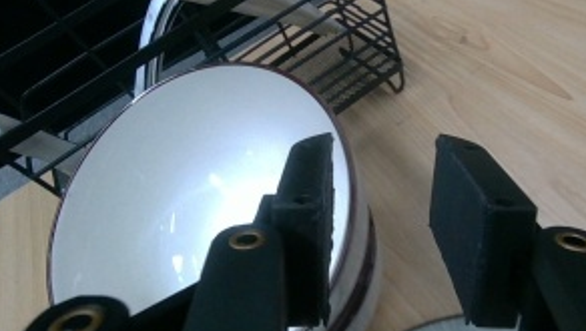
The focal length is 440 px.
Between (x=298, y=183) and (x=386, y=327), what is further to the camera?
(x=386, y=327)

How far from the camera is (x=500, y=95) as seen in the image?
10.78 inches

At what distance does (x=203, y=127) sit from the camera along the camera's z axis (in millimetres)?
185

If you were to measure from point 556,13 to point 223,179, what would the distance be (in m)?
0.275

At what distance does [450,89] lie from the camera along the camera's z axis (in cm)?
29.2

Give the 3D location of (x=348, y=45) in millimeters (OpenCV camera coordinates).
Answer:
(45, -96, 342)

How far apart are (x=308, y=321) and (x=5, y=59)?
0.242m

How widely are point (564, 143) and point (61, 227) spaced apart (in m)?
0.255

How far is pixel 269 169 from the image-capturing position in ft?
0.608

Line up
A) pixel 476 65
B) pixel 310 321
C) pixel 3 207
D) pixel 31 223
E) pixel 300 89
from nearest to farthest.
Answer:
1. pixel 310 321
2. pixel 300 89
3. pixel 476 65
4. pixel 31 223
5. pixel 3 207

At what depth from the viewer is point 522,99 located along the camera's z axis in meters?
0.266

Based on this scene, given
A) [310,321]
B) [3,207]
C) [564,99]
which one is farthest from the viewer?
[3,207]

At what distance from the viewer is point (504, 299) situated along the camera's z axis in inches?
3.00

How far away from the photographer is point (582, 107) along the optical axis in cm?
24.7

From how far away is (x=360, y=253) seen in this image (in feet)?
0.493

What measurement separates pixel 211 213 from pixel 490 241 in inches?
5.55

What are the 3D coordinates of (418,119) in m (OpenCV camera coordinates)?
(0.085, -0.031, 0.287)

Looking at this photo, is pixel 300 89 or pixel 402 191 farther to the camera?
pixel 402 191

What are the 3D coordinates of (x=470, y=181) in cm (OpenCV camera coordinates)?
(3.4, 0.3, 8.0)

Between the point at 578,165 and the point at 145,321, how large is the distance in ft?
0.797

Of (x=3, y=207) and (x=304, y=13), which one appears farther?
(x=3, y=207)

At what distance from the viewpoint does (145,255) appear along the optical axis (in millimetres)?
186
